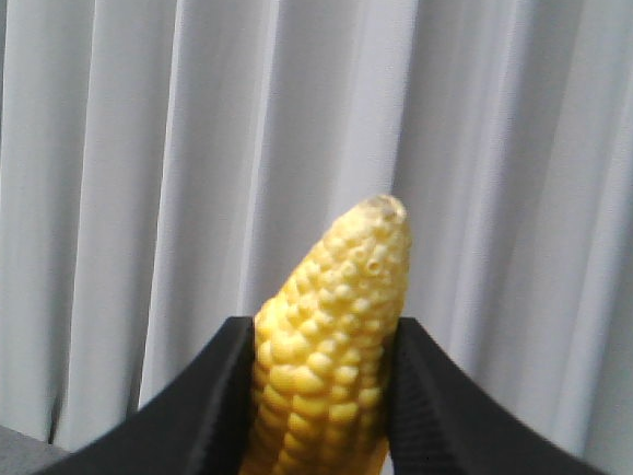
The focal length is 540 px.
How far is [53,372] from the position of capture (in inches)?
33.26

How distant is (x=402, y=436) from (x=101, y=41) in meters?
0.766

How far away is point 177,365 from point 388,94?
0.460 m

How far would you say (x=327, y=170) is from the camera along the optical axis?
0.630 meters

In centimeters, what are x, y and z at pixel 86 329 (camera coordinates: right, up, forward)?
(-32.7, -13.2, 78.9)

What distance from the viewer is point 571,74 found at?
541 millimetres

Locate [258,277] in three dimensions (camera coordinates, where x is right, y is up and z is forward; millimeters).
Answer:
(-73, -51, 690)

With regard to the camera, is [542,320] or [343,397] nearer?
[343,397]

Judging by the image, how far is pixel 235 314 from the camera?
0.710 m

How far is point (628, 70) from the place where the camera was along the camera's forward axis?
0.522m

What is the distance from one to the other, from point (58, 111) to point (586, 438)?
2.628ft

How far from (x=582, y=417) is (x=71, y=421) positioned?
0.689 meters

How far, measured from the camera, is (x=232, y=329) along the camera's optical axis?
107 mm

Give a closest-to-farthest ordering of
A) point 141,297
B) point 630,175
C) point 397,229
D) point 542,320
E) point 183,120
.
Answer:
point 397,229 < point 630,175 < point 542,320 < point 183,120 < point 141,297

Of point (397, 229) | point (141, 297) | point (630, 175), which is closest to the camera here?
point (397, 229)

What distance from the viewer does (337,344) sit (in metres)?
0.093

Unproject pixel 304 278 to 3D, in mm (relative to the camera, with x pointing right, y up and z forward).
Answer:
(-2, -8, 104)

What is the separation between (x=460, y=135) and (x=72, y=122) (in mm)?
547

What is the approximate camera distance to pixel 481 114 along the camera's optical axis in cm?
57.1

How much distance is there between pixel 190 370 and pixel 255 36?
61.6 cm

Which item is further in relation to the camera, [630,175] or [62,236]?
[62,236]

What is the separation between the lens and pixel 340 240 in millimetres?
105

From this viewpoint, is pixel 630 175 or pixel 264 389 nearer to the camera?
pixel 264 389
